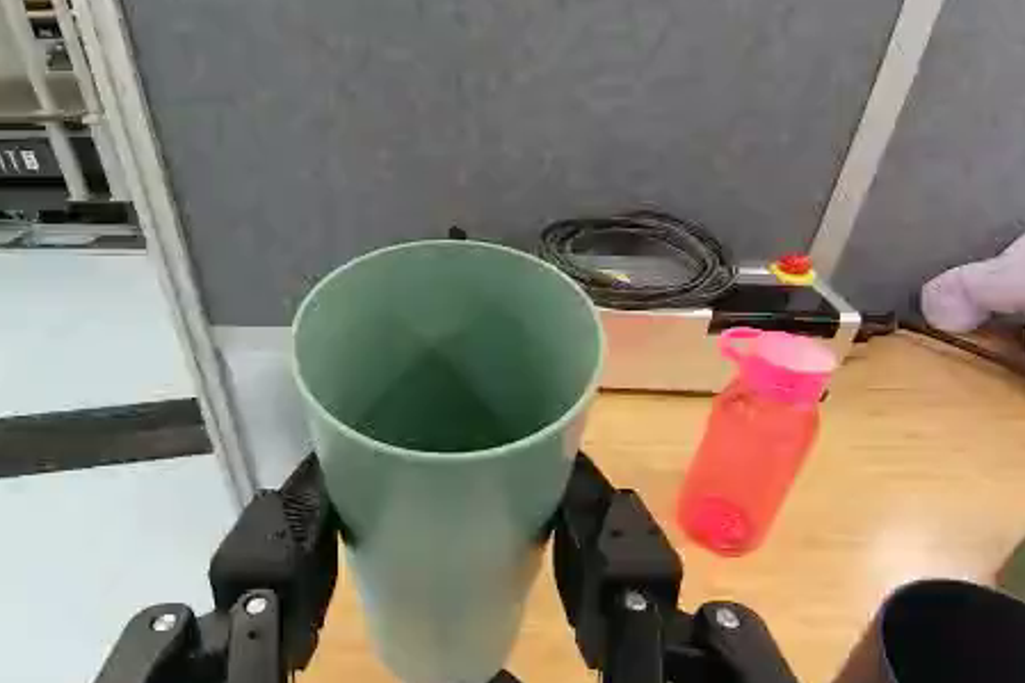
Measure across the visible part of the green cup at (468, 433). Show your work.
True size ≈ 12.8 cm
Opposite edges: (419, 242), (518, 624)
Size in pixels = √((518 − 419)² + (624 − 242)²) = 395 px
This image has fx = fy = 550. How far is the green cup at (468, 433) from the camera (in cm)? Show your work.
Distance = focal length × true size / size in pixels = 550 × 12.8 / 395 = 17.8 cm
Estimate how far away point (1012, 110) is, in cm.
59.5
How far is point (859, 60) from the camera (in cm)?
57.3
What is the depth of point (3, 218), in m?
2.803
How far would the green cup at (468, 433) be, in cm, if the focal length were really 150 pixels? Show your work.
Distance = focal length × true size / size in pixels = 150 × 12.8 / 395 = 4.9 cm
